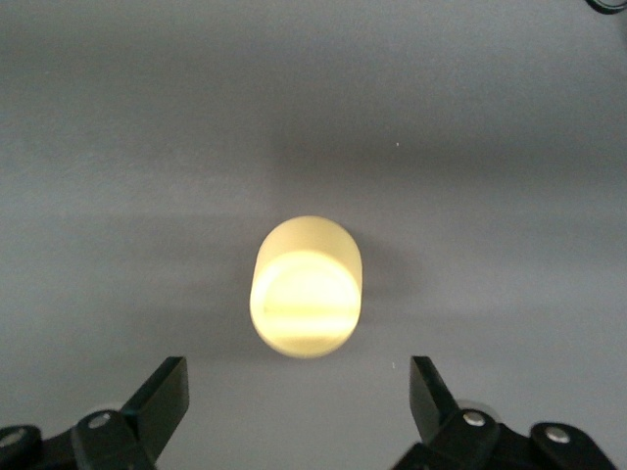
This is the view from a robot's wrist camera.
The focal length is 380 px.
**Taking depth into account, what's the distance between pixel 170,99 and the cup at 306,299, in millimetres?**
169 mm

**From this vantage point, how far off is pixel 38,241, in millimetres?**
269 mm

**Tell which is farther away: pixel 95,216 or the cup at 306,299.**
pixel 95,216

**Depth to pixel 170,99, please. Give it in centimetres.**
25.5 cm

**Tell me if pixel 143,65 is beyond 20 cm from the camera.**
yes

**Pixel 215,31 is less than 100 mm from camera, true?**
no

